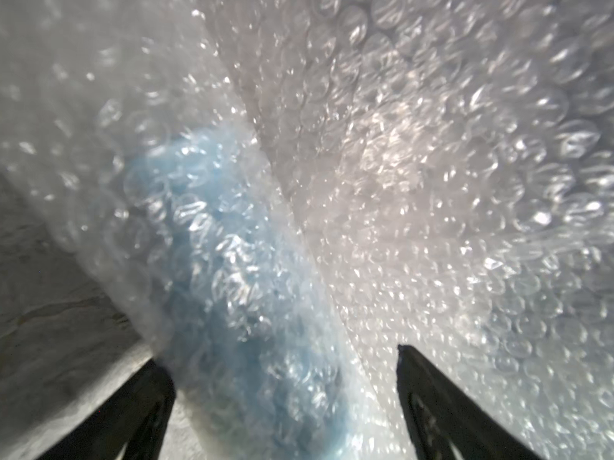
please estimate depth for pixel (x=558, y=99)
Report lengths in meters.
about 0.072 m
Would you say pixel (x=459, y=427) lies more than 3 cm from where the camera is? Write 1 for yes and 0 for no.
1
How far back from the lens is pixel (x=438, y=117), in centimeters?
about 7.9 cm
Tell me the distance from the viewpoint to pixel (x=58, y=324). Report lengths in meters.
about 0.091 m
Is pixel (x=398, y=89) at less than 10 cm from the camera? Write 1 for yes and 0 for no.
1
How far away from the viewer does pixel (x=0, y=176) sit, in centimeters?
about 7.9 cm
